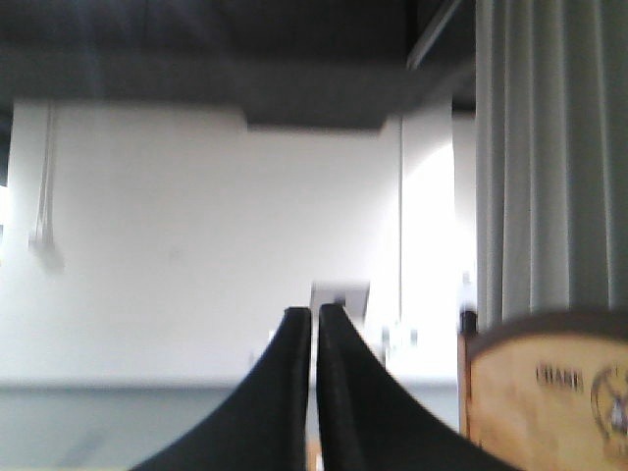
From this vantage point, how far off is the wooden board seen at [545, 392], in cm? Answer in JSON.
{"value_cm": 111}
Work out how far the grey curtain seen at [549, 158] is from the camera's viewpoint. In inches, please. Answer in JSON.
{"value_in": 47}
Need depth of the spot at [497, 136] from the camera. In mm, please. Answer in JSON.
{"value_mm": 1410}
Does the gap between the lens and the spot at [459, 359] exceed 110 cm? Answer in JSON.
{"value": true}
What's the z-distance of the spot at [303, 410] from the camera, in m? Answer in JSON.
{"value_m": 0.08}
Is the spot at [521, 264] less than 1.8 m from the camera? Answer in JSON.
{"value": true}
